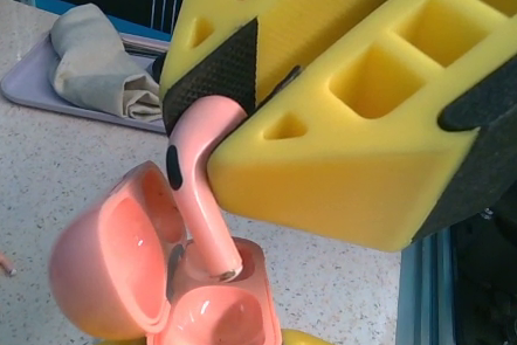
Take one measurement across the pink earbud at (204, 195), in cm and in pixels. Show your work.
Physical size ≈ 3.0 cm
Opposite edges: (203, 265), (207, 96)
Apparent size = sqrt((207 - 203)^2 + (265 - 96)^2) = 169 px
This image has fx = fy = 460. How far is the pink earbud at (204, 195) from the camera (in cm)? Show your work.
Distance from the camera = focal length * physical size / apparent size = 460 * 3.0 / 169 = 8.2 cm
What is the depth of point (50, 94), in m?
0.56
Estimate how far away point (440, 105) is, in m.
0.06
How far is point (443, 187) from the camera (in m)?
0.07
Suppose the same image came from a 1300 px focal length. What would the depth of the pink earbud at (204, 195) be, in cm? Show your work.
Distance from the camera = focal length * physical size / apparent size = 1300 * 3.0 / 169 = 23.1 cm
